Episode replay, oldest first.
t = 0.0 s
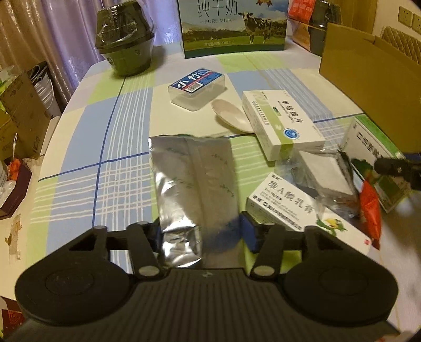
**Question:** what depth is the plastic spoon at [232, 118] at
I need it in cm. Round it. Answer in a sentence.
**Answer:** Along the camera's viewing axis, the plastic spoon at [232, 118] is 26 cm out.

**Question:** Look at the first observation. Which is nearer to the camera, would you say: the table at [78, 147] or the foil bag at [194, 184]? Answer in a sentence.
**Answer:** Checking the table at [78, 147] against the foil bag at [194, 184], the one with less depth is the foil bag.

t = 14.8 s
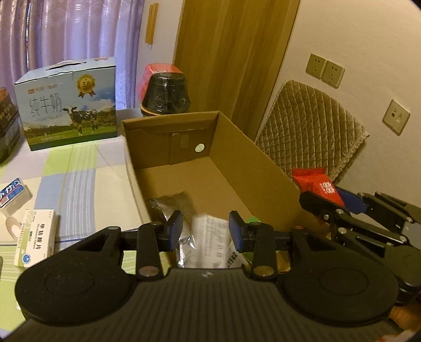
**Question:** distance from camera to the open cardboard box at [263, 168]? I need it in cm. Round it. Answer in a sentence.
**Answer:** Measured from the camera, the open cardboard box at [263, 168] is 34 cm away.

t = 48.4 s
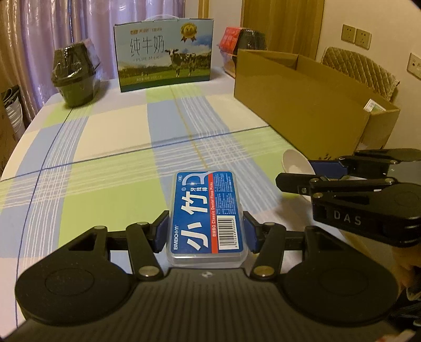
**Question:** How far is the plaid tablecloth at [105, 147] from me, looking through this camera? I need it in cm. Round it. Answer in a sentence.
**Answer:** The camera sees the plaid tablecloth at [105, 147] at a depth of 32 cm.

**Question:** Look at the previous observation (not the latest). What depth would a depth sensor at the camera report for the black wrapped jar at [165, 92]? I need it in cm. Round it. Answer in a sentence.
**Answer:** From where the picture was taken, the black wrapped jar at [165, 92] is about 44 cm away.

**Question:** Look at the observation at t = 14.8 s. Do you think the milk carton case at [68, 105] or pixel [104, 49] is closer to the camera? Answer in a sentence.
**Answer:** Between the milk carton case at [68, 105] and pixel [104, 49], the one that comes first in depth is the milk carton case at [68, 105].

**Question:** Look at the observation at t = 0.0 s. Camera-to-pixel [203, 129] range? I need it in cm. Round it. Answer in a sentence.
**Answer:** The range from the camera to pixel [203, 129] is 26 cm.

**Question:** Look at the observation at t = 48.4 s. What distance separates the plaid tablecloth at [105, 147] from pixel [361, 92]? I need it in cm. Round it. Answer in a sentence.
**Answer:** Measured point to point, the plaid tablecloth at [105, 147] and pixel [361, 92] are 56 cm apart.

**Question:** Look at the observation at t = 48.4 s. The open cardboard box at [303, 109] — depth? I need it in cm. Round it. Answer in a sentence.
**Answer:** The open cardboard box at [303, 109] has a depth from the camera of 29 cm.

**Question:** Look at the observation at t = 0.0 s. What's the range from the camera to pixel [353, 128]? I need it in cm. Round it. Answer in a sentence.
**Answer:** Pixel [353, 128] is at a depth of 18 cm.

